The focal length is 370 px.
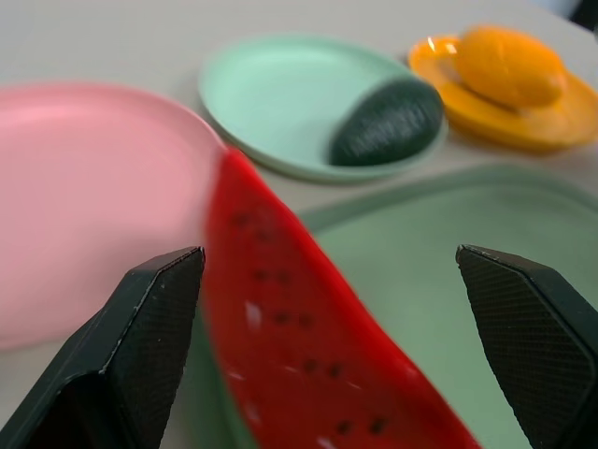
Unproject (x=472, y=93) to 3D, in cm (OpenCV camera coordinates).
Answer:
(17.3, -13.3, 36.5)

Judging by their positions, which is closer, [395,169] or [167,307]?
[167,307]

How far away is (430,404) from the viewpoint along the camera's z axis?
0.285 feet

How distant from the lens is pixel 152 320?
0.225 ft

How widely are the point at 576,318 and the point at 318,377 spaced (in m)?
0.07

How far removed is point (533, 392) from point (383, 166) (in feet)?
0.66

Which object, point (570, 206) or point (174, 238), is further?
point (570, 206)

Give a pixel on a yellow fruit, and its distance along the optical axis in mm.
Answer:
[508,65], 323 mm

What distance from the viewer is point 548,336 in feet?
0.22

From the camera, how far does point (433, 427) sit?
86mm

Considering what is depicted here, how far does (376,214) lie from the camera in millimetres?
235

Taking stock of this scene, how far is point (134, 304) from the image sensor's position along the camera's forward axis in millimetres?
65

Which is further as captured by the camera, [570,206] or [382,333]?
[570,206]

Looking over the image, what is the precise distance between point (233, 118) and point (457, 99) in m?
0.22

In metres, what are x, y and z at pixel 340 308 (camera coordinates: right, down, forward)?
(0.012, 0.023, 0.105)

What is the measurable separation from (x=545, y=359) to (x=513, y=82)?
0.33 m

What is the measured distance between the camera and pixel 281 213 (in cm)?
12.2

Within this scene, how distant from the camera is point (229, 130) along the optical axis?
9.92 inches
